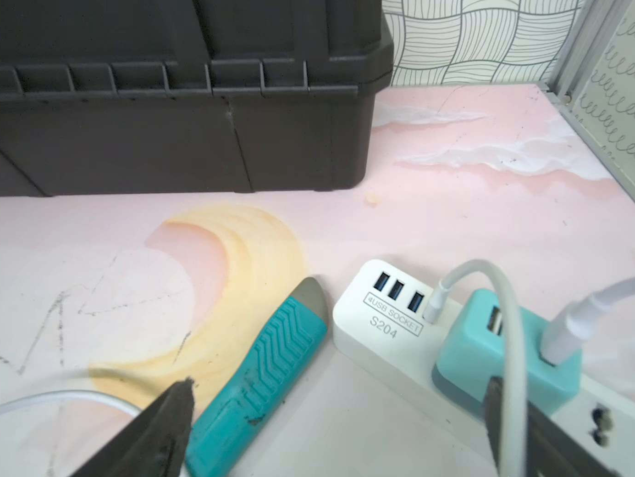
Q: How far from the camera would you say point x=45, y=369 is?
A: Approximately 20.0 cm.
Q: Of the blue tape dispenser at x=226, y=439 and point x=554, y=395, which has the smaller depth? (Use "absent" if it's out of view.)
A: absent
Q: Please report the distance between the lens and the power strip at x=378, y=334. (Use "absent" if it's out of view.)
A: Approximately 17.1 cm.
